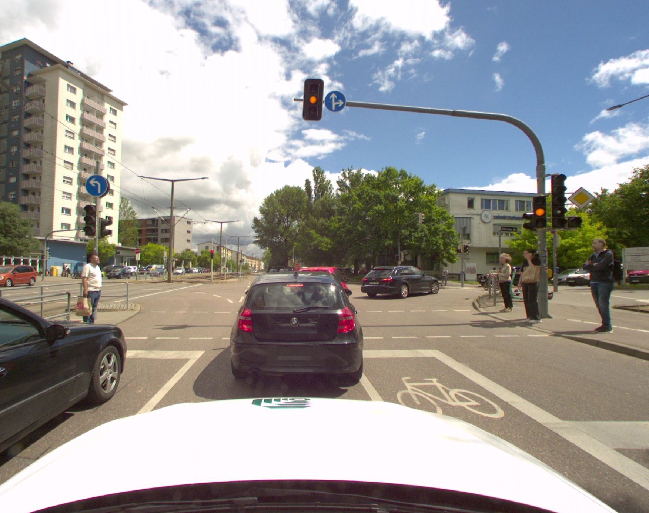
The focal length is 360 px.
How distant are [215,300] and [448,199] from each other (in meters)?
36.5

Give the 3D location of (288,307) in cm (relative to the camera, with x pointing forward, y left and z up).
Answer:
(415, 43, -59)

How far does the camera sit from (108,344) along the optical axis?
12.6 ft

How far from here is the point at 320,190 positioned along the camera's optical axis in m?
80.2

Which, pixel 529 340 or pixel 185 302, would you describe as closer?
pixel 529 340

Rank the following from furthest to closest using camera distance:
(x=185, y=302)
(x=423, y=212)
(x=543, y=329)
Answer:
(x=423, y=212)
(x=185, y=302)
(x=543, y=329)

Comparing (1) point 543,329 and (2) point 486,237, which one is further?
(2) point 486,237

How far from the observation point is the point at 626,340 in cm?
700

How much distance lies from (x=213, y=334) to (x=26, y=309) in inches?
197

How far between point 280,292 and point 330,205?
146ft

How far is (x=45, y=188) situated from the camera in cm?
5645

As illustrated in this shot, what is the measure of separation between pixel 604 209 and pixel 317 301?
25116 millimetres

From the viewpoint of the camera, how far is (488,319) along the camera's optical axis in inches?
396

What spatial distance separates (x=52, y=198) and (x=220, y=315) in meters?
63.9

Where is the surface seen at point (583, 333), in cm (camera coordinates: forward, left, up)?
(797, -511, -152)

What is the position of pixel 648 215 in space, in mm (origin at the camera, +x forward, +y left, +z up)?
(22396, -17524, 2209)

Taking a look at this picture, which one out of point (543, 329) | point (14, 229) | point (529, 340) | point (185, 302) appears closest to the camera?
point (529, 340)

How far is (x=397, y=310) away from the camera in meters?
11.9

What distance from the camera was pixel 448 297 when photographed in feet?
54.2

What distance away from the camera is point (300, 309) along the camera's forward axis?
13.5 feet

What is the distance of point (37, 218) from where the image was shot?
185 ft

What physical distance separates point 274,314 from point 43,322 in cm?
233

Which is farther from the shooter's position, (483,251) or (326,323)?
(483,251)
